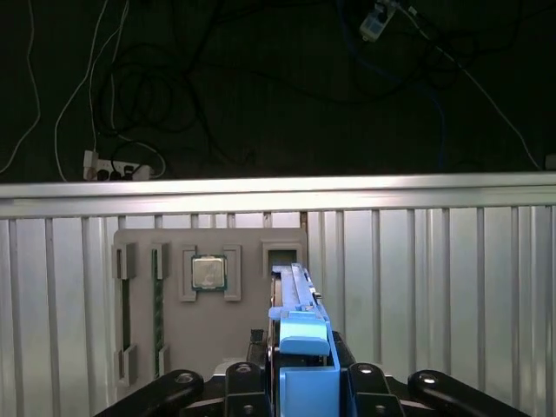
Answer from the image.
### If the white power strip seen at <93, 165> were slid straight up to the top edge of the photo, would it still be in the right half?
no

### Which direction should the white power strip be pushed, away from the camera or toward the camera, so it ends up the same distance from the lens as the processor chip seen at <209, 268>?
toward the camera

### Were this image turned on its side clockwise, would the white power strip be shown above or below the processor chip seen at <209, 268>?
above

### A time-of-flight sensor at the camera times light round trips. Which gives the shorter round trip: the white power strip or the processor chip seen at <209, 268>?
the processor chip

